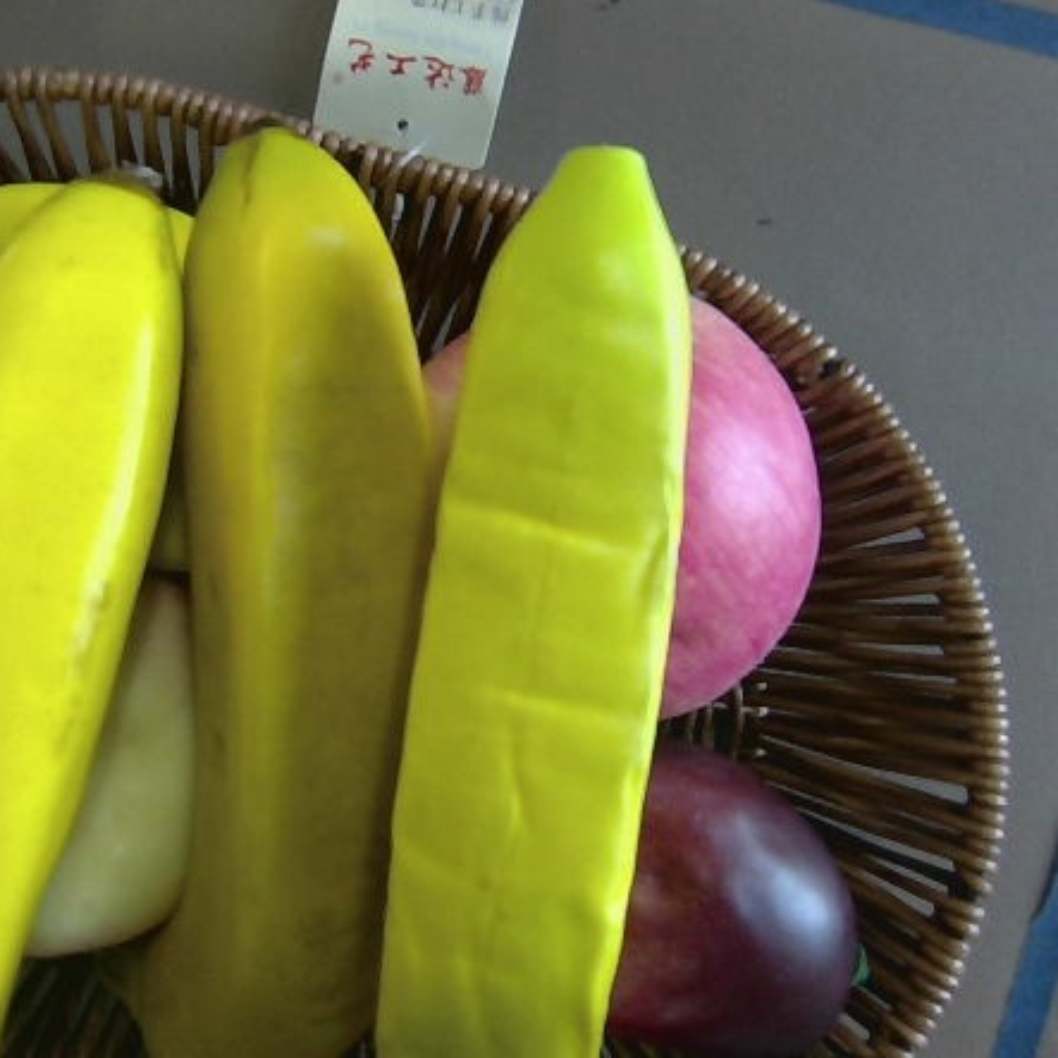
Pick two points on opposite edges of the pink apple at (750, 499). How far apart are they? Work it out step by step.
True span ≈ 5.8 cm
Edges: (736, 682), (762, 351)
Span in pixels = √((762 - 736)² + (682 - 351)²) = 332 px
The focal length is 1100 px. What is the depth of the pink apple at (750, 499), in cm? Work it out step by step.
Depth = focal length · true span / span in pixels = 1100 · 5.8 / 332 = 19.2 cm
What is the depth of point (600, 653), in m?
0.146
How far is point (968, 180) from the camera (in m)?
0.263
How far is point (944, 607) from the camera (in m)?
0.224
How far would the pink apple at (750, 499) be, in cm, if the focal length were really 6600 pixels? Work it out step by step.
Depth = focal length · true span / span in pixels = 6600 · 5.8 / 332 = 115.3 cm
